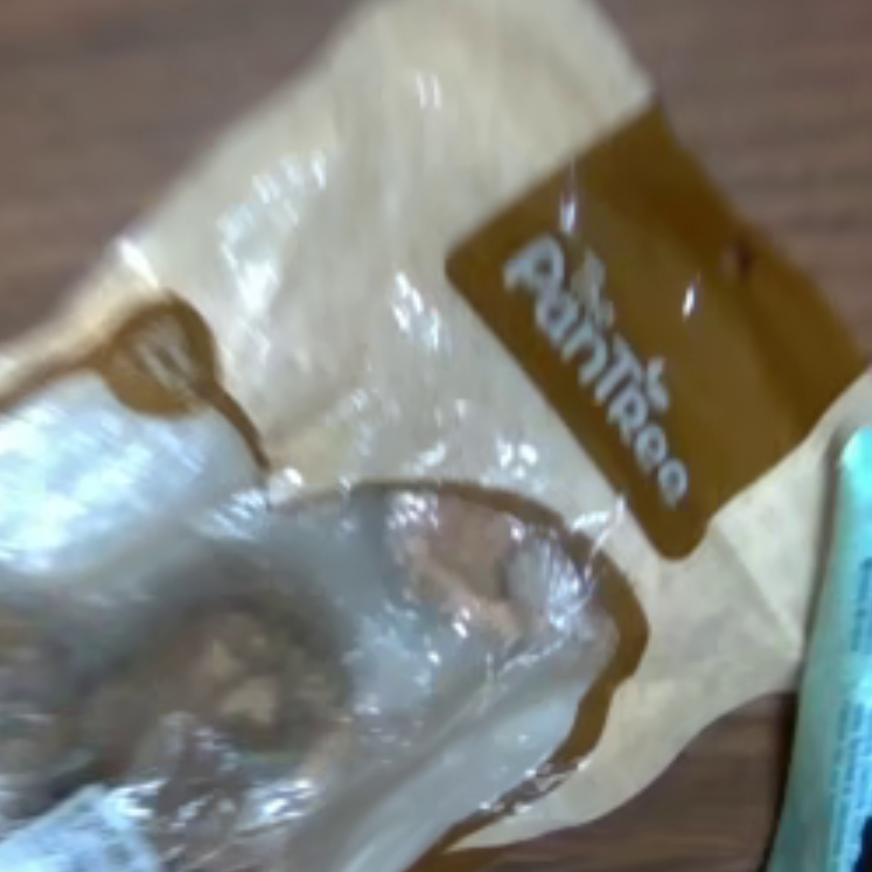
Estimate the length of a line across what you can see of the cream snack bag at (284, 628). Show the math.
True size ≈ 13.3 cm
Edges: (52, 317), (464, 870)
Size in pixels = √((464 − 52)² + (870 − 317)²) = 690 px
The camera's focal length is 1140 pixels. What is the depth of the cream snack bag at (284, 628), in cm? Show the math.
Depth = focal length × true size / size in pixels = 1140 × 13.3 / 690 = 22.0 cm
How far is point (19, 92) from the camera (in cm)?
22.6
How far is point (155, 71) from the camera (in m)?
0.226
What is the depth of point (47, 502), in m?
0.205
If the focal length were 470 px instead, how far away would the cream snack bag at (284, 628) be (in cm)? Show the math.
Depth = focal length × true size / size in pixels = 470 × 13.3 / 690 = 9.1 cm
